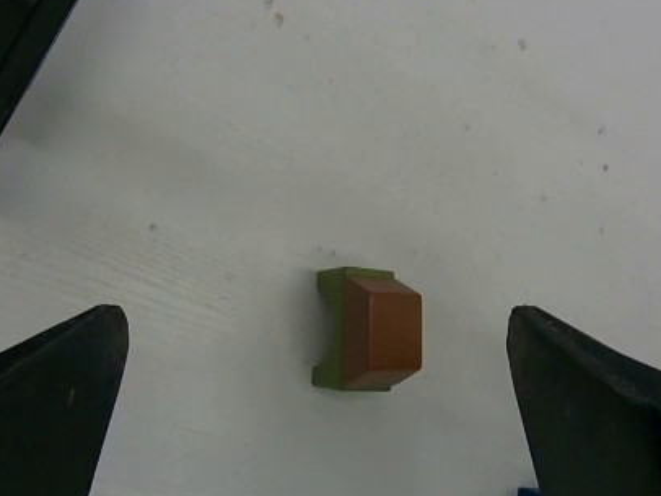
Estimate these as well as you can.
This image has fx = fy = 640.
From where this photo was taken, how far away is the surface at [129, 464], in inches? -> 11.0
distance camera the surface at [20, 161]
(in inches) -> 10.7
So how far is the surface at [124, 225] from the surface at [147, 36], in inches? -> 3.6
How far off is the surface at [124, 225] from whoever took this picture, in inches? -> 11.4
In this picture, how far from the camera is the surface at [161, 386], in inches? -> 11.4
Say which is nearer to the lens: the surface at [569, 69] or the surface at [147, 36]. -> surface at [147, 36]
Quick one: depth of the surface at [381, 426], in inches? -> 13.4
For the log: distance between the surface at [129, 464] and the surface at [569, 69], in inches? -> 14.9
